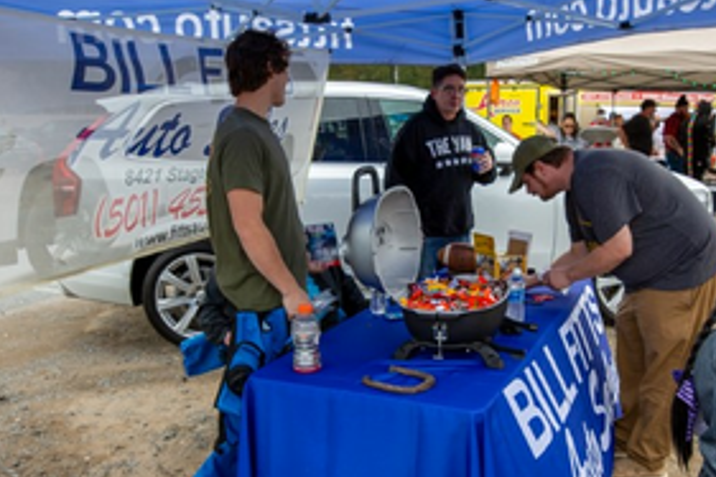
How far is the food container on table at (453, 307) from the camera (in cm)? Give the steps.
Opposite edges: (401, 313), (506, 309)
Real span ≈ 33.9 cm
Span in pixels = √((506 − 401)² + (313 − 309)²) = 105 px
Focal length ≈ 810 px
Distance = focal length × real span ÷ span in pixels = 810 × 33.9 ÷ 105 = 261.5 cm
